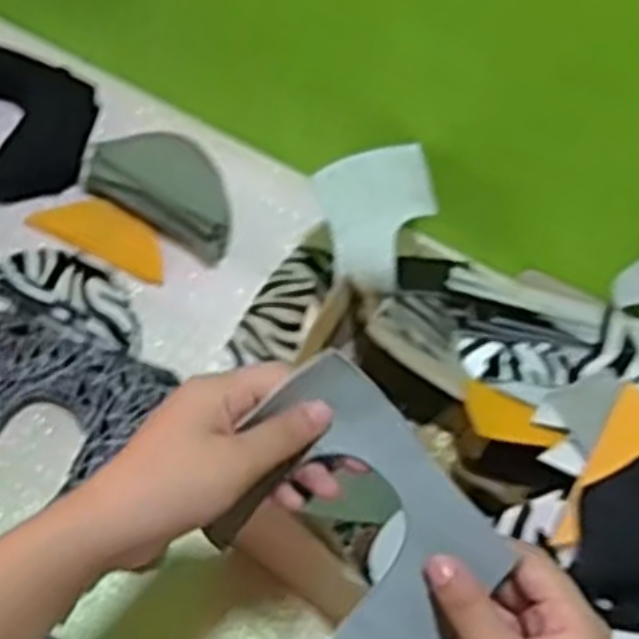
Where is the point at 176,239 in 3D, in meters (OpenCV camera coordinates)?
(-0.109, -0.060, 0.734)

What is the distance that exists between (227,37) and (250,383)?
405 millimetres

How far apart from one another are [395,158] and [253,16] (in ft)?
0.469

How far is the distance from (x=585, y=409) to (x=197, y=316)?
10.62 inches

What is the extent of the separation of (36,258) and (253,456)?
1.132ft

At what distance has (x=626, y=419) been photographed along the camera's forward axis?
1.933 ft

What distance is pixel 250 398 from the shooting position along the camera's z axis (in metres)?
0.413

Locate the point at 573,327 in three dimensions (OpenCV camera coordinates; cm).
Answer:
(16.8, 0.9, 69.9)

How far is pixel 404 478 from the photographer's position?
428mm

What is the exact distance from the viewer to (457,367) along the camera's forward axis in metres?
0.639

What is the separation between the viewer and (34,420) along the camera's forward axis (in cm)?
65.4

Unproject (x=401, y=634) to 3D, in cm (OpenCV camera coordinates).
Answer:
(3.6, 14.0, 42.9)

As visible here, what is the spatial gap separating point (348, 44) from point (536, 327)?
0.232 meters

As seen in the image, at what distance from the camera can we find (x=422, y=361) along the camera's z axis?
62.7 centimetres

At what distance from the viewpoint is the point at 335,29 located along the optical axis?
2.292 feet

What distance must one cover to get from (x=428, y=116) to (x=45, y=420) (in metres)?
0.341

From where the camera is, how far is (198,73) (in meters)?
0.783

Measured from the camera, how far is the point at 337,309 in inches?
24.30
